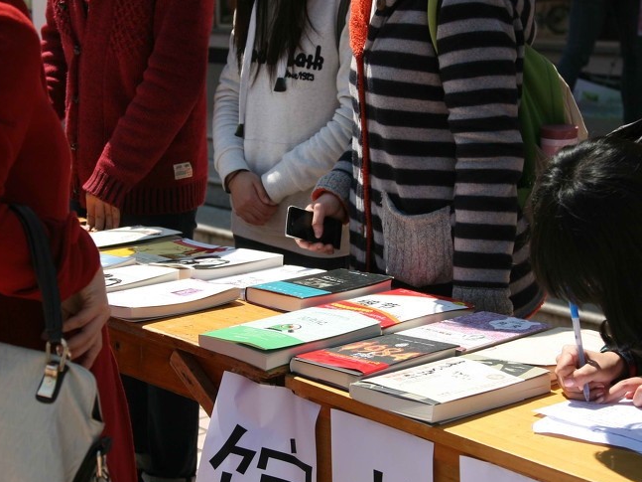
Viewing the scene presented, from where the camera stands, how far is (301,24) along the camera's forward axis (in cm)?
292

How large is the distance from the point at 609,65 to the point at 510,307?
16.6 feet

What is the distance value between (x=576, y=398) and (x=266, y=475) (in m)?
0.60

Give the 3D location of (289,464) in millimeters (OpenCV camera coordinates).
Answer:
(-58, 408, 2124)

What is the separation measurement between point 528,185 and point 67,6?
4.81 ft

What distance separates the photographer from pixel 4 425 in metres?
1.60

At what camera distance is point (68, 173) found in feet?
5.84

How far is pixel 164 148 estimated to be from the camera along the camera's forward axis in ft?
9.83

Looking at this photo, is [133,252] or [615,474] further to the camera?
[133,252]

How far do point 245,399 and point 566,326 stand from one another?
2.44 m

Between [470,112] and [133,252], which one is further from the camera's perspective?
[133,252]

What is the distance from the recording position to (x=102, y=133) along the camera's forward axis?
3.13m

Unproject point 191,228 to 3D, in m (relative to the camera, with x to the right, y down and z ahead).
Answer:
(-0.38, -0.04, 3.41)

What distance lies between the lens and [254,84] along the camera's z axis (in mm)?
3079

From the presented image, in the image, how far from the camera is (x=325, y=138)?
2892 millimetres

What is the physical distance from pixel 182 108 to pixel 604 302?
161 centimetres

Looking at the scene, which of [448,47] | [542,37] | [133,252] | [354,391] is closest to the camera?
[354,391]

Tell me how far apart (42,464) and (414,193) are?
1120mm

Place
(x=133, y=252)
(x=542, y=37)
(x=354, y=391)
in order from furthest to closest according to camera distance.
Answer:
1. (x=542, y=37)
2. (x=133, y=252)
3. (x=354, y=391)

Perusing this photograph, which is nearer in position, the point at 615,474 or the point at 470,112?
the point at 615,474

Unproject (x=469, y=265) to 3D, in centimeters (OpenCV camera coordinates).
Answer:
(31, 5, 238)

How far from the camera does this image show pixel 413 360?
6.67ft

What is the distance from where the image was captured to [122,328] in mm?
2425
